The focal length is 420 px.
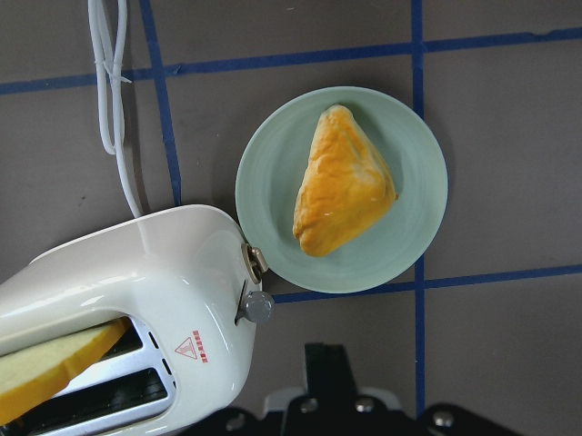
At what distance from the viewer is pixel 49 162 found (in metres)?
0.403

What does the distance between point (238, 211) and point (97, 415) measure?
0.196 meters

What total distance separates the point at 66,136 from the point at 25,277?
0.446ft

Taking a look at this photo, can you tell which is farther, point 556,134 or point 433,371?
point 433,371

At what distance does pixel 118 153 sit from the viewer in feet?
1.252

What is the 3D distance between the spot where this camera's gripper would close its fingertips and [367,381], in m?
0.356

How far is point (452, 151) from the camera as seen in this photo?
0.410 m

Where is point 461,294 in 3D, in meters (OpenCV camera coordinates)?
(0.179, 0.086, 0.455)

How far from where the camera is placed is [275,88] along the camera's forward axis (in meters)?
0.390

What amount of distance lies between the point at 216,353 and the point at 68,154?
0.833ft

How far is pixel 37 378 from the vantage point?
22.1cm

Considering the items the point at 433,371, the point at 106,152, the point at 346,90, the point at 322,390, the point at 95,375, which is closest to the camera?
the point at 322,390

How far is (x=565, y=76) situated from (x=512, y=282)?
0.700 feet

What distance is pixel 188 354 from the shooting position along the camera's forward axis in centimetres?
28.1

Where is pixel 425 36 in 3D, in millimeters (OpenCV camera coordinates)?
(117, -162, 381)

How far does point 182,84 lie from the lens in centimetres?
38.7

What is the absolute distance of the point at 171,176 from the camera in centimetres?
41.1

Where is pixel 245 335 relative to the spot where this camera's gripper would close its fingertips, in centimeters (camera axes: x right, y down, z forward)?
(-4.8, 2.7, 14.3)

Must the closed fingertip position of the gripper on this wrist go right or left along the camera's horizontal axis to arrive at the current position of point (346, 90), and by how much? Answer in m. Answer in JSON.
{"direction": "right", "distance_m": 0.034}

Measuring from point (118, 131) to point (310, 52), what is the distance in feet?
0.613

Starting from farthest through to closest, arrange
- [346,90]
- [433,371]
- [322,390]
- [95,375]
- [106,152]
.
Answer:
[433,371], [106,152], [346,90], [95,375], [322,390]

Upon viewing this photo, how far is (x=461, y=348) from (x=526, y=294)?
92 millimetres

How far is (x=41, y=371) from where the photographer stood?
228 millimetres

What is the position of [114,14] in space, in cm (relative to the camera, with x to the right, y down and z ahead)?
(-16.0, -17.7, 36.7)

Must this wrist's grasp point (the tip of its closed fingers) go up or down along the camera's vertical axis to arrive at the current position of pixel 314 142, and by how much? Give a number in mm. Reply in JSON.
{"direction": "up", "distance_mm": 126}

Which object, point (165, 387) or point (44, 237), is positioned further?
point (44, 237)

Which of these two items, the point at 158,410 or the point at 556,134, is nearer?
the point at 158,410
